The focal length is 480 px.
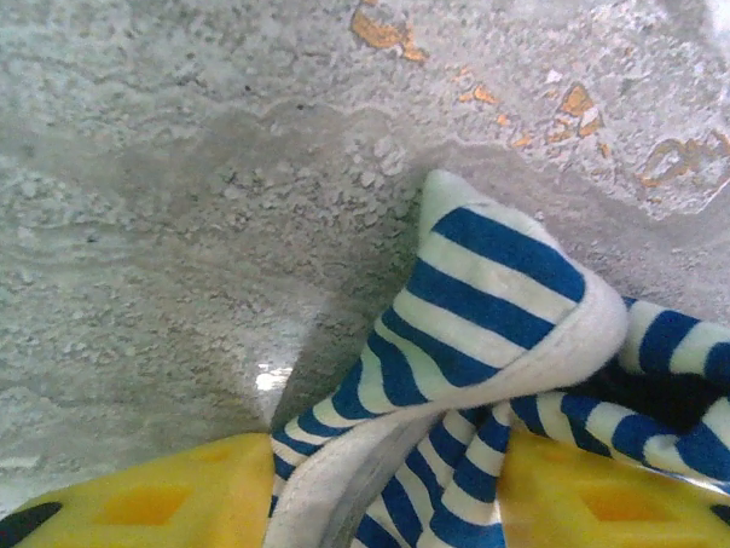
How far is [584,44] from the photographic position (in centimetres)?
7.2

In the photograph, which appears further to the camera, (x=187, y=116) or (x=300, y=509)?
(x=300, y=509)

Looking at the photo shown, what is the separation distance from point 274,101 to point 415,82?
0.02m

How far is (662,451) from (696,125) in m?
0.06

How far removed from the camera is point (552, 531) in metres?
0.06

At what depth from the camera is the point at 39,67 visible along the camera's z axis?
0.06 metres

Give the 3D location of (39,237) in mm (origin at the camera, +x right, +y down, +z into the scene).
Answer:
(-46, -5, 67)

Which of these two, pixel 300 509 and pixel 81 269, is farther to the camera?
pixel 300 509

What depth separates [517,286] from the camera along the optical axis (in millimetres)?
68

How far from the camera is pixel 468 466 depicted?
0.281ft

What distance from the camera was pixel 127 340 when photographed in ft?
0.25

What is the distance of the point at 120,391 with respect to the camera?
0.08 metres

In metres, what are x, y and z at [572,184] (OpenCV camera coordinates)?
(0.037, -0.016, 0.083)

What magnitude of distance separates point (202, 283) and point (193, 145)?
21 mm

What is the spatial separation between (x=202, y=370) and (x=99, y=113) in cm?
4.3

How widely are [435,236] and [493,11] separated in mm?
33

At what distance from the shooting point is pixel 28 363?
0.07 m

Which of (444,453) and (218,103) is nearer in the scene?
(218,103)

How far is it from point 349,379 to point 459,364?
22mm

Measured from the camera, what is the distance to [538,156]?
0.08 meters

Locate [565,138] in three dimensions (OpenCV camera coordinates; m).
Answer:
(0.033, -0.023, 0.078)
